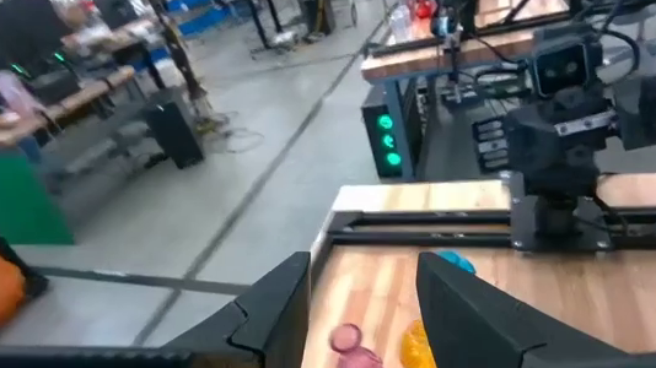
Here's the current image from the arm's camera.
<question>My fingers vs the yellow vase at (419, 364): how far apart, left to right, in cm? Roughly is fine.</question>
<answer>right 8 cm</answer>
<question>How far in front of the tool tip does the pink vase at (359, 367) sit along the gripper's pointing direction, ignoring sideways offset, in cm? Roughly is fine.</question>
<answer>about 26 cm</answer>
<question>By how much should the gripper move forward to bring its tips level with the yellow vase at (419, 364), in cm? Roughly is fine.</question>
<answer>about 24 cm</answer>
<question>In the end effector frame, what up/down move lines me up with the yellow vase at (419, 364), in cm? Roughly is fine.</question>
<answer>down 25 cm</answer>
